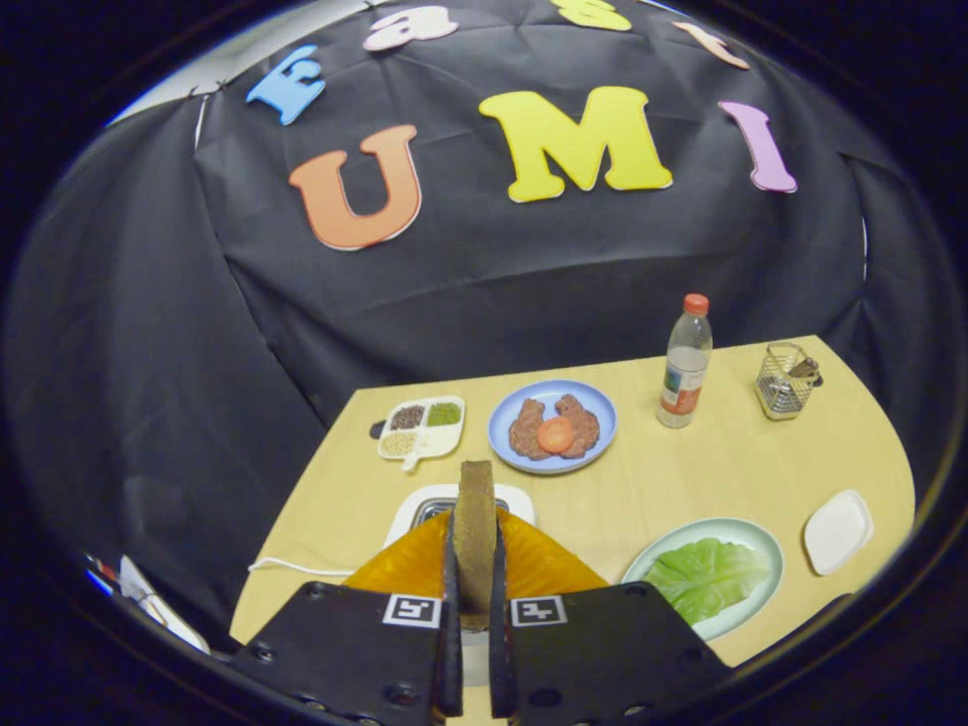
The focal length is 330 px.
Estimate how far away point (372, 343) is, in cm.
78.1
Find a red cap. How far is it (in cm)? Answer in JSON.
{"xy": [694, 304], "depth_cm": 34.0}
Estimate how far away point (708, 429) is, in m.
0.428
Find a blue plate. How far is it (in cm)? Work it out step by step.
Pixel: (546, 391)
Edges: (488, 426), (616, 426)
Size in pixels = 616 − 488 = 128 px
Actual size ≈ 21.2 cm
Distance = focal length × actual size ÷ size in pixels = 330 × 21.2 ÷ 128 = 54.7 cm
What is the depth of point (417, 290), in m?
0.715
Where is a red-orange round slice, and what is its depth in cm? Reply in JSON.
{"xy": [555, 430], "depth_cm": 49.3}
